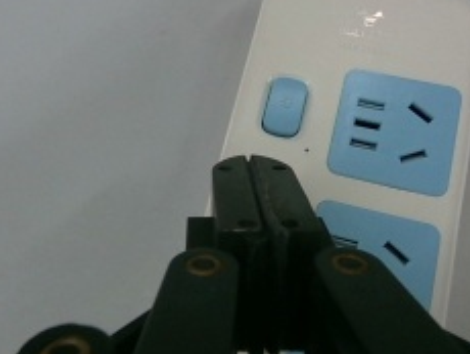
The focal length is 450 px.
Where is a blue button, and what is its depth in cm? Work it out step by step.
Position in the image: (289, 91)
Endpoints: (279, 136), (291, 78)
Span in the image = sqrt((291 - 279)**2 + (136 - 78)**2) = 59 px
Actual span ~ 1.9 cm
Distance = focal length * actual span / span in the image = 450 * 1.9 / 59 = 14.5 cm
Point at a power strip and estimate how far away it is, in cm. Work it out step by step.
Position in the image: (354, 107)
Endpoints: (229, 124), (467, 161)
Span in the image = sqrt((467 - 229)**2 + (161 - 124)**2) = 241 px
Actual span ~ 7.3 cm
Distance = focal length * actual span / span in the image = 450 * 7.3 / 241 = 13.6 cm
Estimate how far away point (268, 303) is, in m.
0.08
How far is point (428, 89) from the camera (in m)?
0.14
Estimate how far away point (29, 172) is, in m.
0.18
